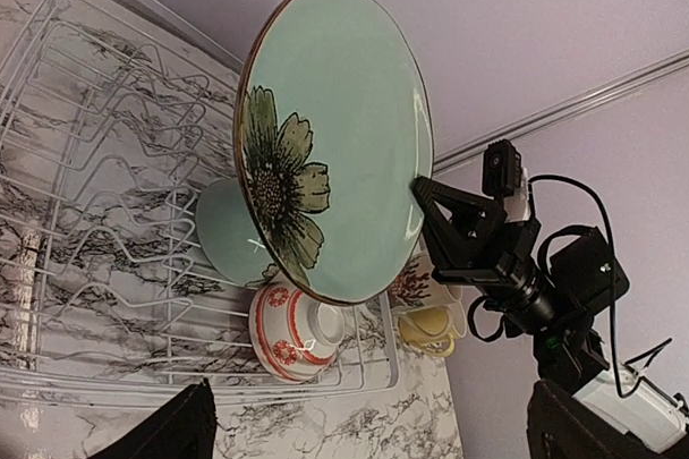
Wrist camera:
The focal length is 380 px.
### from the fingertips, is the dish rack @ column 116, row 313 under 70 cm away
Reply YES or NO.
YES

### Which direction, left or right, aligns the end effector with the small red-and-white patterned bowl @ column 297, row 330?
left

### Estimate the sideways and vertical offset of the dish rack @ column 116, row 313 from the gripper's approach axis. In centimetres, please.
left 20.8 and down 9.9

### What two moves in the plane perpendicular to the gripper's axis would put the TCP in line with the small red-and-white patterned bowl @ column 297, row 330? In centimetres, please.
left 6.7 and down 15.8

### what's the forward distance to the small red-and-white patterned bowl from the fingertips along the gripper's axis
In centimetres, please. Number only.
20.3

